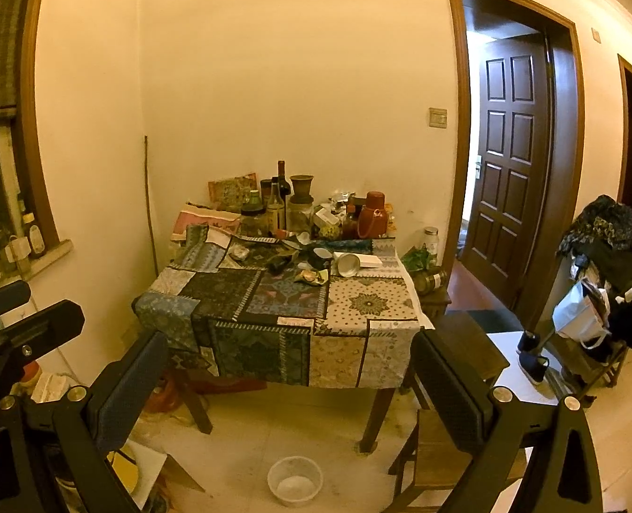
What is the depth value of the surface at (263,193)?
Depth: 115.3 cm.
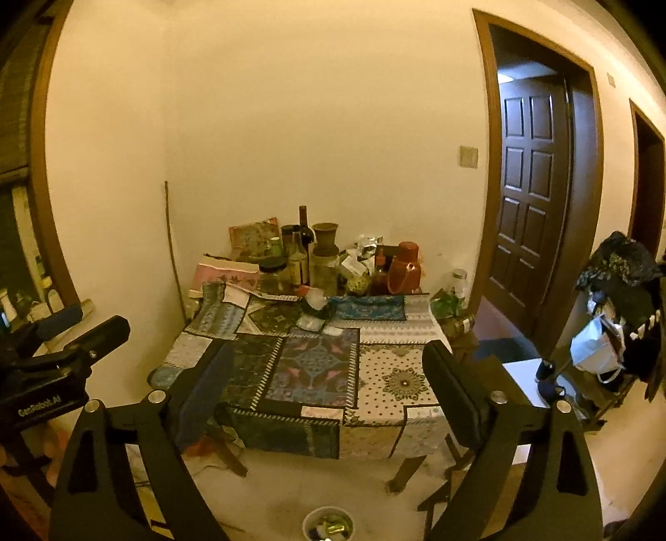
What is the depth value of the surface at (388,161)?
Depth: 89.4 cm.
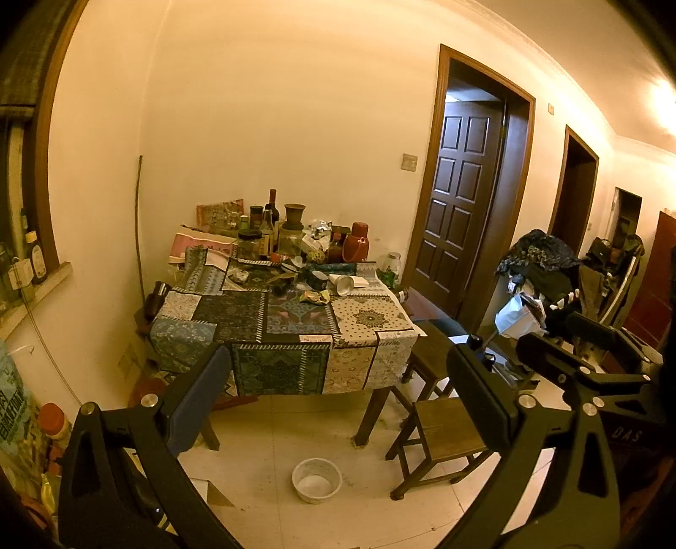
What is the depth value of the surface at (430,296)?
Depth: 232.1 cm.
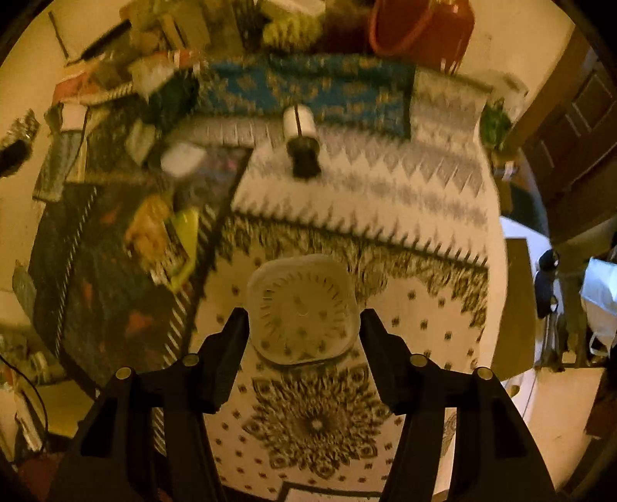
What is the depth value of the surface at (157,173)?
Depth: 19.1 cm.
